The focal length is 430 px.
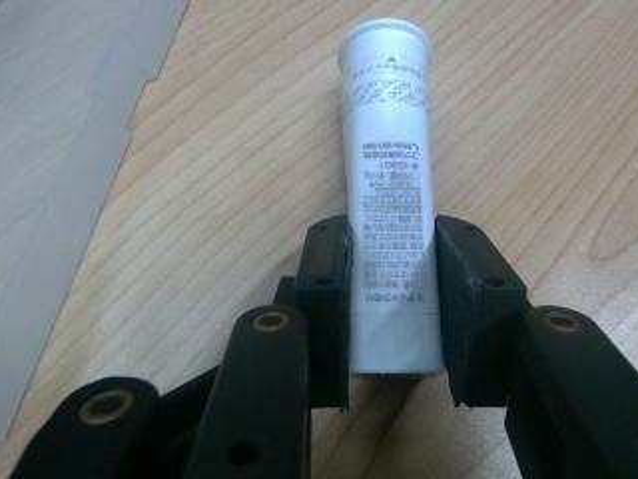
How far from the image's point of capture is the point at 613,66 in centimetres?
13.2

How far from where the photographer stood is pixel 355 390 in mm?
98

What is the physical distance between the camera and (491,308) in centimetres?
7.0

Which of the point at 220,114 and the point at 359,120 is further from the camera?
the point at 220,114

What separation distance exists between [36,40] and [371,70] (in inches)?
5.00

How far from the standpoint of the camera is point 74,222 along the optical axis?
0.415 ft

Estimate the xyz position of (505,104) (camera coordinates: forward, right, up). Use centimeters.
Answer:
(13.0, 5.8, 4.2)

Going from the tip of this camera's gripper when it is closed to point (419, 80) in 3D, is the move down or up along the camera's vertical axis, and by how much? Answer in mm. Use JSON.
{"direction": "up", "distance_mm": 44}

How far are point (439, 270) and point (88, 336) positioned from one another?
8.9 cm

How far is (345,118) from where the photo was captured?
0.100 metres

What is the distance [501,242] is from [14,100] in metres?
0.157

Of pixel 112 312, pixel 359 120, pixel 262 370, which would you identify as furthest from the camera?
pixel 112 312

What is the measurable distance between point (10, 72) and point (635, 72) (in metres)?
0.204

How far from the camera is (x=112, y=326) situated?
4.52 inches

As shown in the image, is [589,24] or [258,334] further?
[589,24]

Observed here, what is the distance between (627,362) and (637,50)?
126mm

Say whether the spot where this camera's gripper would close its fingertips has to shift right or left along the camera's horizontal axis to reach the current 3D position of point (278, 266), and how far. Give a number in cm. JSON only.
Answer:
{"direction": "left", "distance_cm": 2.9}

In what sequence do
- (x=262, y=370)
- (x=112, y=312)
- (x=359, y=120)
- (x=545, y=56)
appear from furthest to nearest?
(x=545, y=56), (x=112, y=312), (x=359, y=120), (x=262, y=370)

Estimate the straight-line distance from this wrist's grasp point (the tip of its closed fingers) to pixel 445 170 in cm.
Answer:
3.5

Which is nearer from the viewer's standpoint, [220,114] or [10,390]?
[10,390]

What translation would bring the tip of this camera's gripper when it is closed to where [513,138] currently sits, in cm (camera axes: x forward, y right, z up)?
(1.3, 4.0, 3.8)

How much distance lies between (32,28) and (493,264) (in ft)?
0.566

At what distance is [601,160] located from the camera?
0.120 meters

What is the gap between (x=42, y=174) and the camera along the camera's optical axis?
13.4cm

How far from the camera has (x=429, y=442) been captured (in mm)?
98

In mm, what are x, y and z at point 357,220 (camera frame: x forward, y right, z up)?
(92, 8, 4)

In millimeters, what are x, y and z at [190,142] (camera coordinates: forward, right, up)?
(134, -39, 29)
